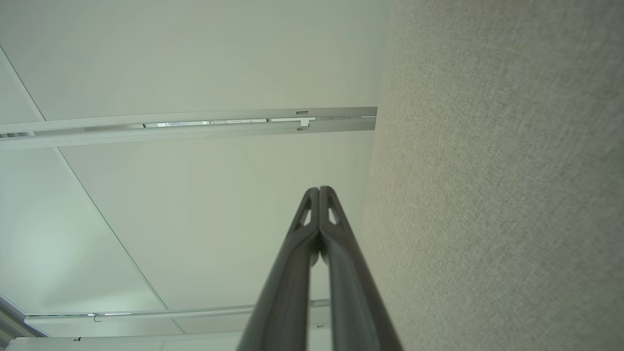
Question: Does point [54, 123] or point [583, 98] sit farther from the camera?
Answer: point [54, 123]

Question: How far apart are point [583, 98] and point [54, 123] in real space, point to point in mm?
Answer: 1093 mm

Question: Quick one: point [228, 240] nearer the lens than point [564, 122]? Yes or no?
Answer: no

